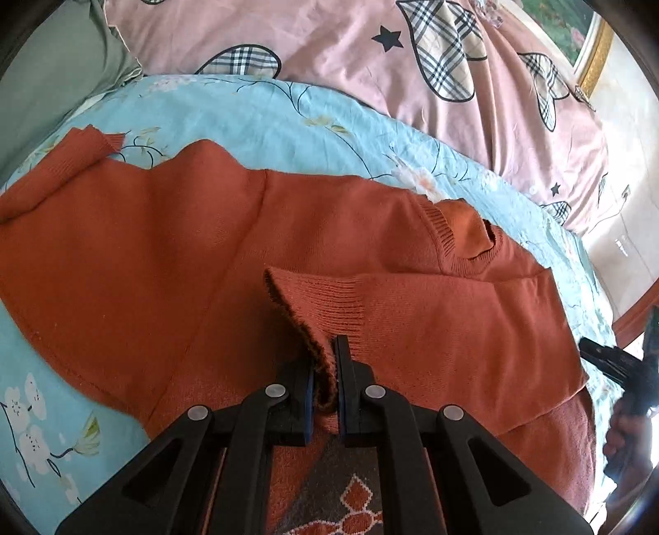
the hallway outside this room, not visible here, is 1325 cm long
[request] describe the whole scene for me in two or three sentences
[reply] a rust-orange knit sweater is spread out on a light blue floral sheet, with one sleeve folded across it and black gripper jaws reaching in from the bottom. behind it is pink fabric with plaid heart-like shapes and dark stars, and some grey-green fabric at the top left. on the right, a hand holds a black device.
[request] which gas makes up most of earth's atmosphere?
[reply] nitrogen
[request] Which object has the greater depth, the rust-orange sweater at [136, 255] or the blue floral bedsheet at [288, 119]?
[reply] blue floral bedsheet
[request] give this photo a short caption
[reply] gripper folding a rust-orange sweater
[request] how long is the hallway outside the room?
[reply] 1325 cm
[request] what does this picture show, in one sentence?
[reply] a black gripper is at the cuff of a rust-orange sweater laid out on blue floral bedding.
